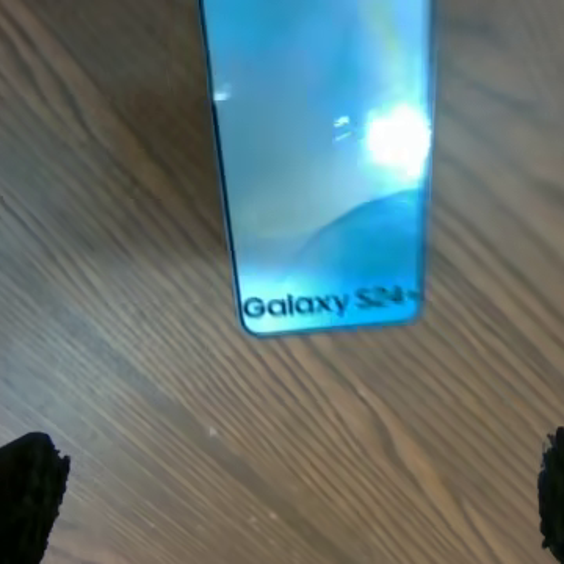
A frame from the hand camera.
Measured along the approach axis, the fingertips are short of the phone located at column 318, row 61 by 4.4in.
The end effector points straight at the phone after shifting 0.2in right and 2.5in up.
